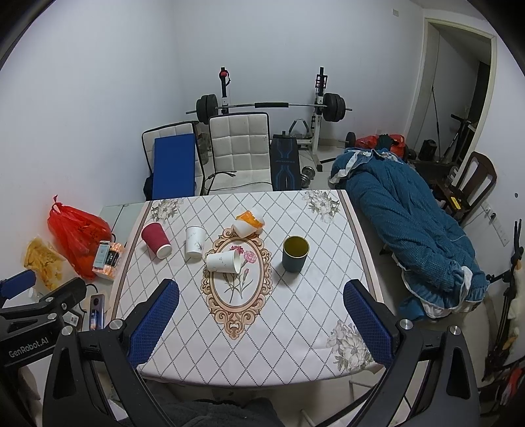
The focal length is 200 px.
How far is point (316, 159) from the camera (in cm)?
224.8
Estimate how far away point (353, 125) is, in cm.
225.4
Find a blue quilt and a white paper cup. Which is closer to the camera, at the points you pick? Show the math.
Blue quilt: pixel (429, 243), depth: about 94.9 cm
White paper cup: pixel (221, 261), depth: about 57.2 cm
Depths: 57.2 < 94.9
Closer: white paper cup
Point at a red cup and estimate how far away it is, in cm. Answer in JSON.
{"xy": [154, 235], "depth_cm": 62.9}
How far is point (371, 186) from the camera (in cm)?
146.0
